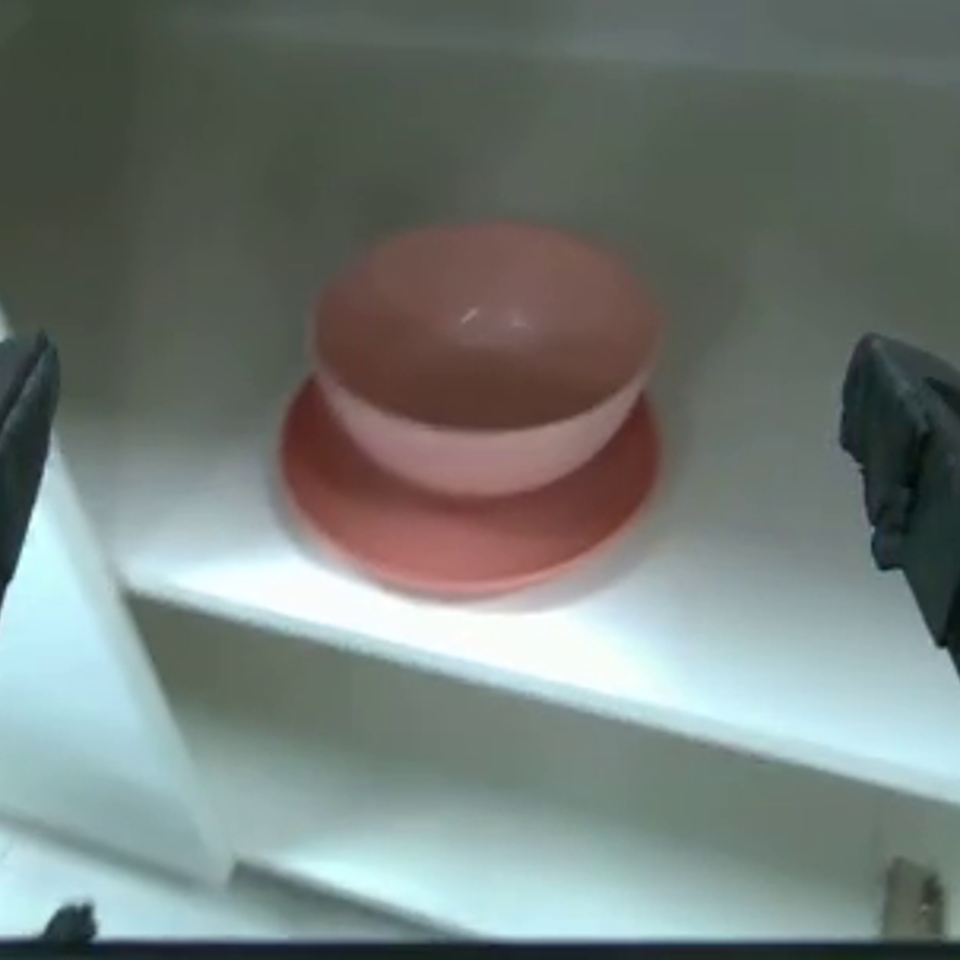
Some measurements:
Q: What displacement of the round pink bowl at (492,324), in camera-frame left/right, up/down and forward/back, would make it coincide with the pink plate at (448,546)? Give it in cm.
A: Left by 2.4 centimetres, down by 9.3 centimetres, back by 6.2 centimetres
Q: Is the round pink bowl at (492,324) narrow enough to fit in a gripper that opens to 33 centimetres?
A: Yes
